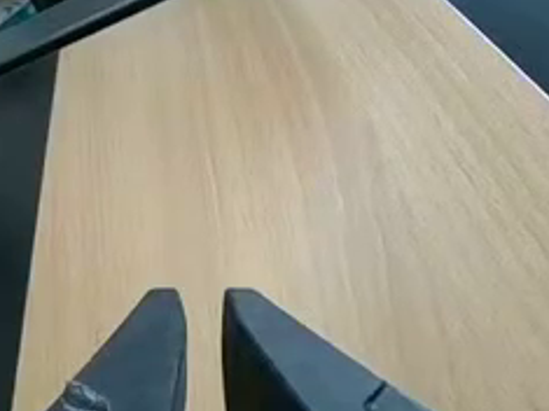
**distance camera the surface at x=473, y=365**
20.3 cm

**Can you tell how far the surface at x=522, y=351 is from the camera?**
20.2 cm

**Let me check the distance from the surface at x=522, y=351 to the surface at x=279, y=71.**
19.2 cm

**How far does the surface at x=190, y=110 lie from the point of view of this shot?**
35.7 cm

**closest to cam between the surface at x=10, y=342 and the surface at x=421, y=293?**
the surface at x=421, y=293

